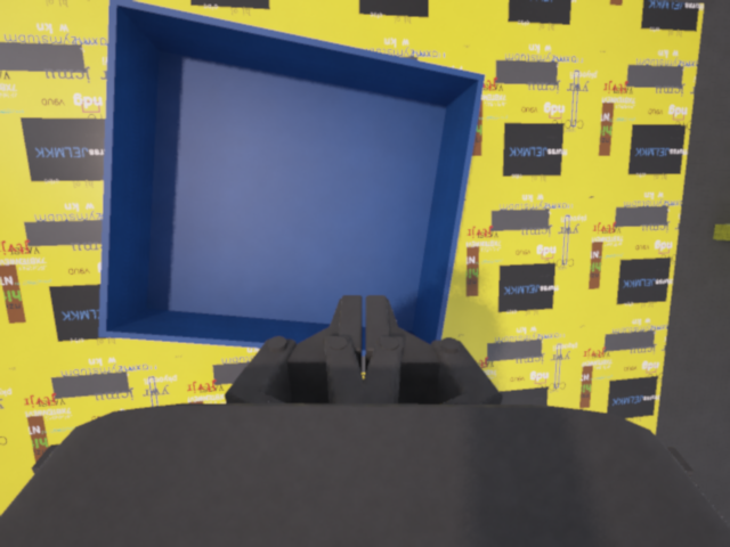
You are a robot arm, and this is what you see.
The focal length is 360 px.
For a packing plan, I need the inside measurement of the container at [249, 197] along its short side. about 28.4 centimetres
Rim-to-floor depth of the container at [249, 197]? about 8.7 centimetres
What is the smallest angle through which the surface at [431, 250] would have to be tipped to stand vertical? about 0 degrees
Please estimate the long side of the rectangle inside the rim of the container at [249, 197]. about 32.4 centimetres
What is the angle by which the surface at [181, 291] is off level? about 0 degrees
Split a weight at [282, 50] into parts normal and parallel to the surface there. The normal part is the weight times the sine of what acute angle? about 0 degrees
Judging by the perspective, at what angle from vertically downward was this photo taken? about 12 degrees
